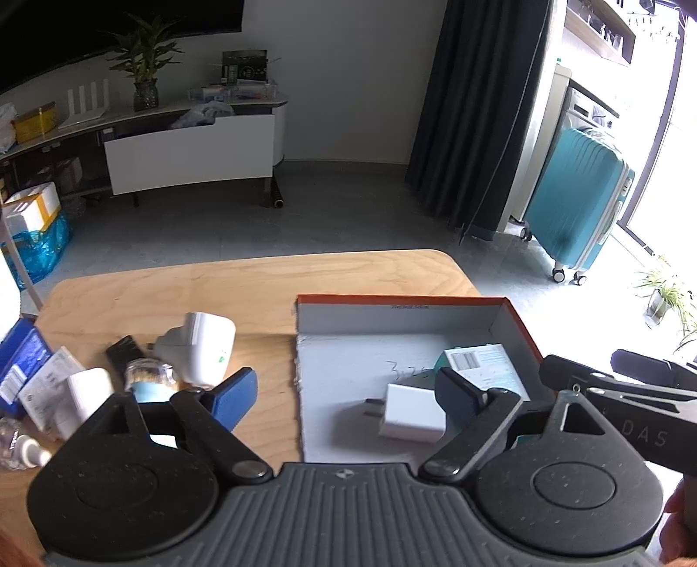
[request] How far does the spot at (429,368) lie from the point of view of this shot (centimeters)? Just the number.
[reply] 29.7
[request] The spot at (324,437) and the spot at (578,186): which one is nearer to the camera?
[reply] spot at (324,437)
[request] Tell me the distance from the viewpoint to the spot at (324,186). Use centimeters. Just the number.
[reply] 141.7
